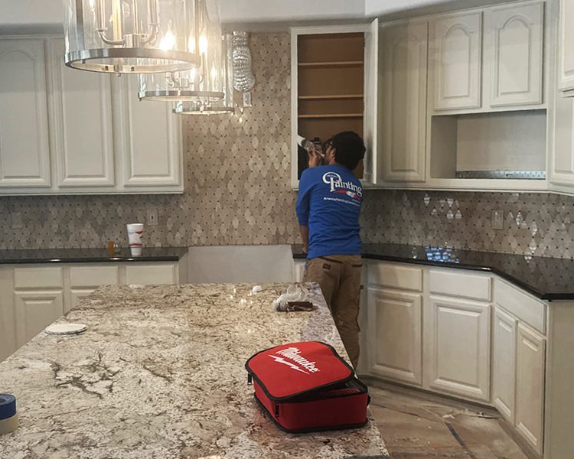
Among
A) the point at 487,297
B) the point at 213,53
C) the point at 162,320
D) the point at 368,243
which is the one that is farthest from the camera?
the point at 368,243

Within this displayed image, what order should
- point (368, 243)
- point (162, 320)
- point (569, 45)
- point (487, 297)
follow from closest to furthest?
point (162, 320) → point (569, 45) → point (487, 297) → point (368, 243)

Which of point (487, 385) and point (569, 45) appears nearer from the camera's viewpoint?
point (569, 45)

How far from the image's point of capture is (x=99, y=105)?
15.4ft

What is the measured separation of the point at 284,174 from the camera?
5.11 m

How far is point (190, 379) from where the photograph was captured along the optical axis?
6.81ft

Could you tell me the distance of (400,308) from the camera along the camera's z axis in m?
4.52

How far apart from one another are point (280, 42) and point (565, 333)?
2714 millimetres

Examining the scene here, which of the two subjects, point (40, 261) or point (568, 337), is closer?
point (568, 337)

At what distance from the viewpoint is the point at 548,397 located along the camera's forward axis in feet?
11.2

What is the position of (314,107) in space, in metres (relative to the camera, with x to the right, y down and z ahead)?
(0.17, -0.81, 4.81)

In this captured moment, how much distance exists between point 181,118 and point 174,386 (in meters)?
3.02

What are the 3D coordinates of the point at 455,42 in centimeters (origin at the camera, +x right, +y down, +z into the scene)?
(99, -111, 439)

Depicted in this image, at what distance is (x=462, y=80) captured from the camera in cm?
437

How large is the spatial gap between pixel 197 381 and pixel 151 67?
0.90 meters

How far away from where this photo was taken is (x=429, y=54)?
4.51 metres

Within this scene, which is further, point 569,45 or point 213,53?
point 569,45

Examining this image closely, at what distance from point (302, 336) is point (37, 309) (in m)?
2.73

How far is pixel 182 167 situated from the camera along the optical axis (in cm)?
479

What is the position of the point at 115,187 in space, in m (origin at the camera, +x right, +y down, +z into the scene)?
(-1.16, -0.29, 4.77)

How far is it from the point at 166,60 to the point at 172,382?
96cm

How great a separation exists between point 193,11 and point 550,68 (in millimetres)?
2873

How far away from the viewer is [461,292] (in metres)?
4.21
